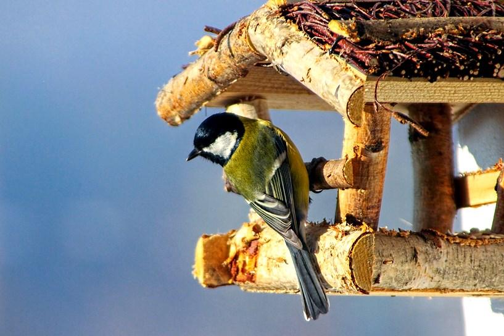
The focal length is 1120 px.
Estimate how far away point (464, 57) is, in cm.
54.1
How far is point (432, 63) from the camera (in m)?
0.54
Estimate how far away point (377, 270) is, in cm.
57.7
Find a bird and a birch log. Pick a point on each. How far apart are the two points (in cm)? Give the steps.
Bird: pixel (266, 186), depth ≈ 66.3 cm
Birch log: pixel (433, 168), depth ≈ 72.4 cm
Gap across the image ≈ 10.9 cm
Depth gap = 72.4 − 66.3 = 6.1 cm
Straight-line distance = √(gap across the image² + depth gap²) = √(10.9² + 6.1²) = 12.5 cm
